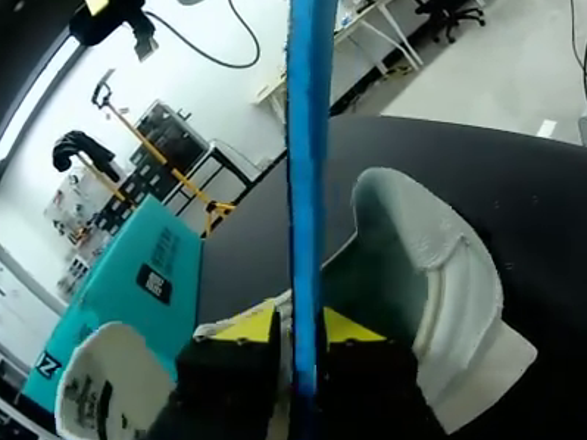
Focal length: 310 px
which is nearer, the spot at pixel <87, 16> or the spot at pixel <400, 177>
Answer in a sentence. Between the spot at pixel <87, 16> and the spot at pixel <400, 177>, the one closer to the camera is the spot at pixel <400, 177>.
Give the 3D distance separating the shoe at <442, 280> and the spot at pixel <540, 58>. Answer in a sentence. As the crow flies, the shoe at <442, 280> to the spot at pixel <540, 58> is 216 cm.
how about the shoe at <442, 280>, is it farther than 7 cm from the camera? yes
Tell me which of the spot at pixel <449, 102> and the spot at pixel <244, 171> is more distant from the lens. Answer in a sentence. As for the spot at pixel <449, 102> and the spot at pixel <244, 171>, the farther away is the spot at pixel <244, 171>.
